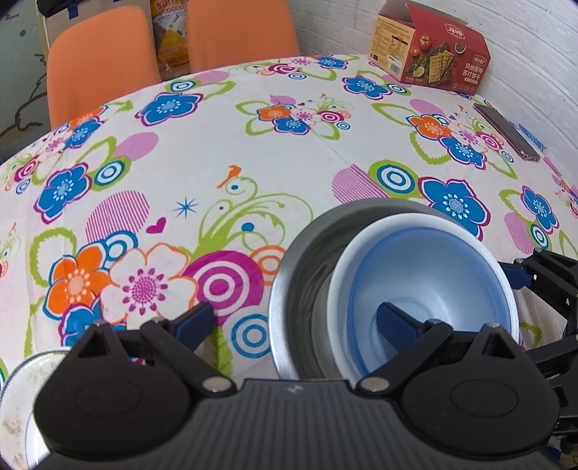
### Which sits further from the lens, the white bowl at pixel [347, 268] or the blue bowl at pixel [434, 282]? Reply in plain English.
The blue bowl, it's more distant.

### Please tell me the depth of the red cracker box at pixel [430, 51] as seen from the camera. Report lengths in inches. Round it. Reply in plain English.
Somewhere near 13 inches.

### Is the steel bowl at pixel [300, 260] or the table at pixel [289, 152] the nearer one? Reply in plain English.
It's the steel bowl.

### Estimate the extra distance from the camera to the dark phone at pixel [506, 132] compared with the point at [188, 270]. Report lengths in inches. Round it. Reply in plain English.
Roughly 7 inches.

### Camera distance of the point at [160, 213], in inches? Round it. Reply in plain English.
About 7 inches from the camera.

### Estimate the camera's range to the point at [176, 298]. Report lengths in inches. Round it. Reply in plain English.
Depth: 6 inches.

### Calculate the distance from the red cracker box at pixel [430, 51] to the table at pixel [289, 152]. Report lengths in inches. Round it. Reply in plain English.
That's roughly 14 inches.

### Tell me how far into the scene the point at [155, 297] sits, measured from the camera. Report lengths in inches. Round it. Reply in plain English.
Maybe 6 inches.

